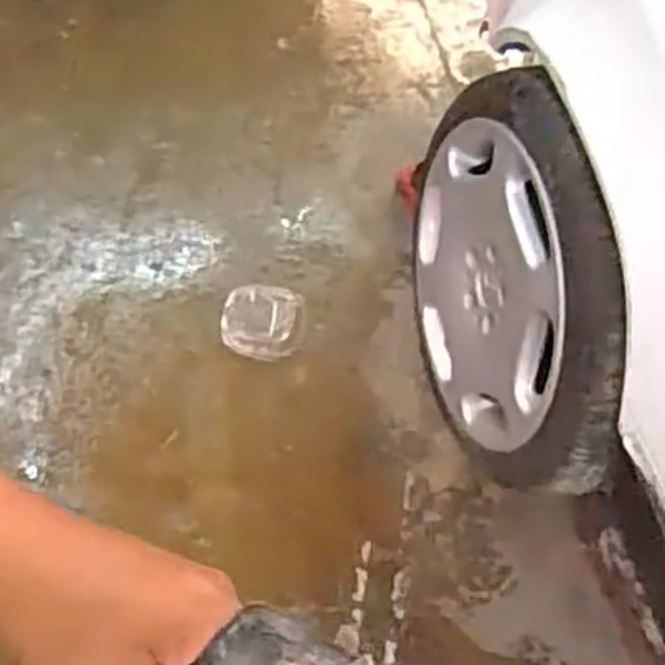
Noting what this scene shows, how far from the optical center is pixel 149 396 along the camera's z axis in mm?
1659

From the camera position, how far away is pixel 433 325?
63.41 inches

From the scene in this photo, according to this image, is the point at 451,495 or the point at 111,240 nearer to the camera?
the point at 451,495

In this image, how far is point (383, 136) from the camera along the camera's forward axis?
1.96 metres

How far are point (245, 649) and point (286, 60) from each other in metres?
1.92

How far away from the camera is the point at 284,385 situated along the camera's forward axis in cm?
168.9

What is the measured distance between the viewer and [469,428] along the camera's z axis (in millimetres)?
1534

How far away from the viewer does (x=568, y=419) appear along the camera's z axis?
4.163 ft

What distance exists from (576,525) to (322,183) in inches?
33.38

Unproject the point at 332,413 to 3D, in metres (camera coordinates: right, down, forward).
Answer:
(-0.003, 0.142, 1.673)

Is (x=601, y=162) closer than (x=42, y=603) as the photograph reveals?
No

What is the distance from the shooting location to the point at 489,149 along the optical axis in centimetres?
141.5

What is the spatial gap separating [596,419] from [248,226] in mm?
896

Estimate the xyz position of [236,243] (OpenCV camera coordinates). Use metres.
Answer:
(-0.194, -0.180, 1.863)

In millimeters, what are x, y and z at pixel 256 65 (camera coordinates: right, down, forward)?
(-176, -610, 2113)

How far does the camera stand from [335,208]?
6.270 feet

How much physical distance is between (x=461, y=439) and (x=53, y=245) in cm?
85.4

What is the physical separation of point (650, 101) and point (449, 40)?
3.622 ft

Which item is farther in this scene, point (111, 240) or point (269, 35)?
point (269, 35)

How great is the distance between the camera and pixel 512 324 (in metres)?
1.39

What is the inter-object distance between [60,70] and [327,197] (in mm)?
708

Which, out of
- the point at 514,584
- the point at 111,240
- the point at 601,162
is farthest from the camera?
the point at 111,240

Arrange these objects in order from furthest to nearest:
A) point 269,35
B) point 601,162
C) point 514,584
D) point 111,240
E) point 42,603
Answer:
point 269,35, point 111,240, point 514,584, point 601,162, point 42,603
